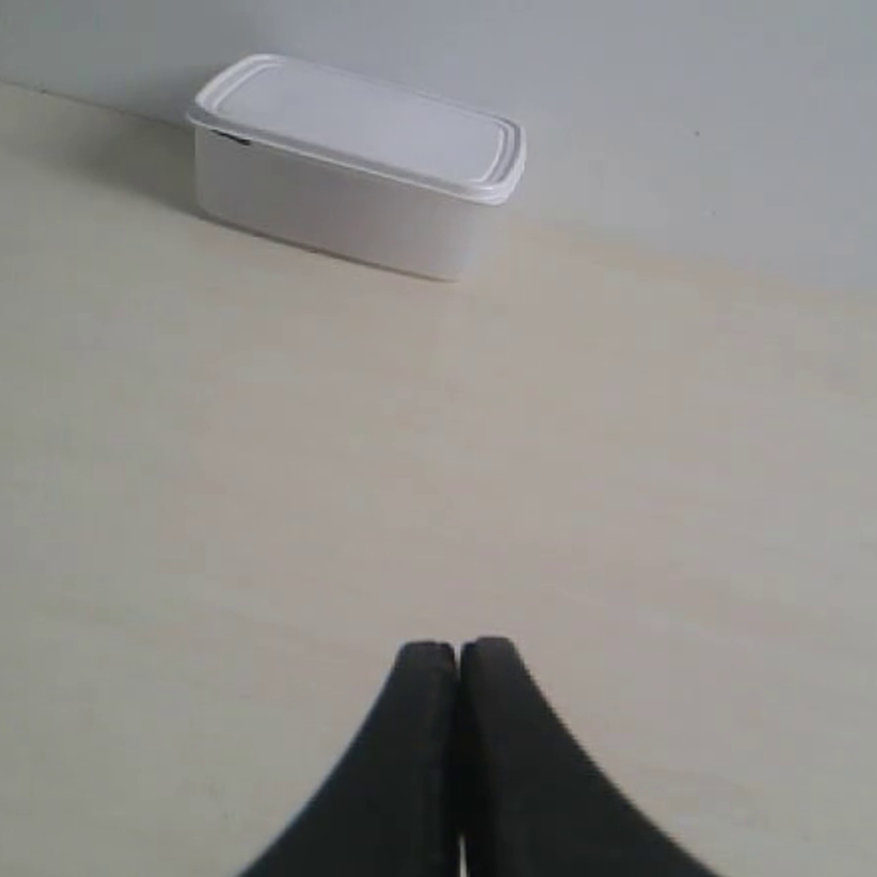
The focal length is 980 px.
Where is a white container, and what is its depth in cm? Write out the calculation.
Pixel: (317, 158)
Edge pixels: (189, 120), (500, 208)
Apparent size = √((500 - 189)² + (208 - 120)²) = 323 px
Physical size ≈ 17.5 cm
Depth = focal length × physical size / apparent size = 980 × 17.5 / 323 = 53.1 cm
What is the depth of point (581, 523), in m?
0.427
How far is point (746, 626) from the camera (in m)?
0.397
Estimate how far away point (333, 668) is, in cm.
34.0
